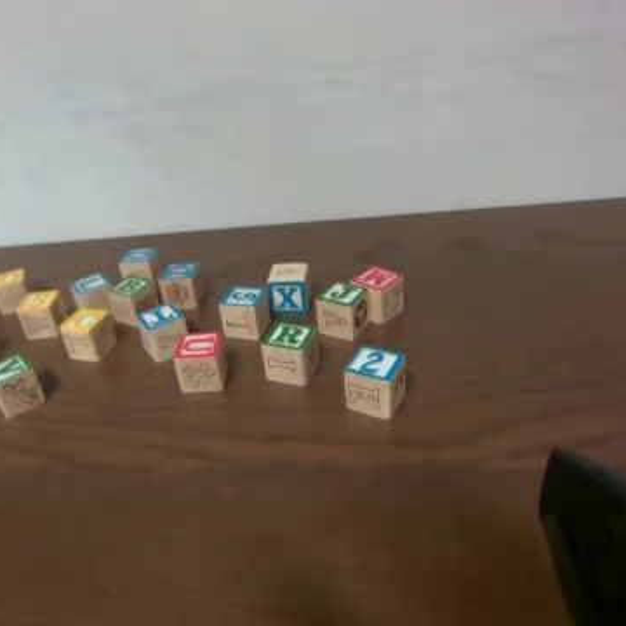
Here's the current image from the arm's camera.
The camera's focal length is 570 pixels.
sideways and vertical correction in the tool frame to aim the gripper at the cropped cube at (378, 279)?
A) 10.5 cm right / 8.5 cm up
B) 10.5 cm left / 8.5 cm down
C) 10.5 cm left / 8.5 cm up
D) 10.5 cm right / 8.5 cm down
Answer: D
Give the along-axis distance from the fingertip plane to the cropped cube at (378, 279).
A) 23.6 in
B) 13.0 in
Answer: B
